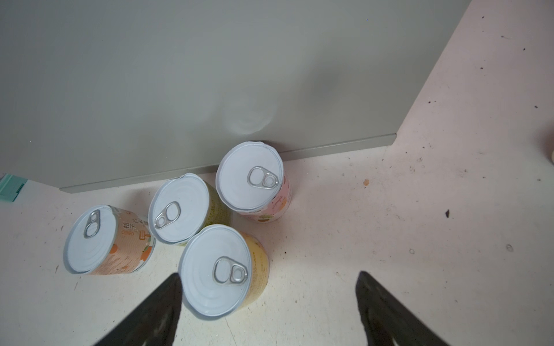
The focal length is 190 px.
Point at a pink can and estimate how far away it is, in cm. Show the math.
Location: (252, 186)
Endpoints: (218, 194), (284, 173)
Span in the image = √((284 − 218)² + (194 − 173)²) = 69 px
True span ≈ 7.2 cm
Distance = focal length × true span / span in the image = 190 × 7.2 / 69 = 19.8 cm
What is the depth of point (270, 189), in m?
0.193
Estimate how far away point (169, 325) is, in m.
0.081
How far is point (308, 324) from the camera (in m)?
0.194
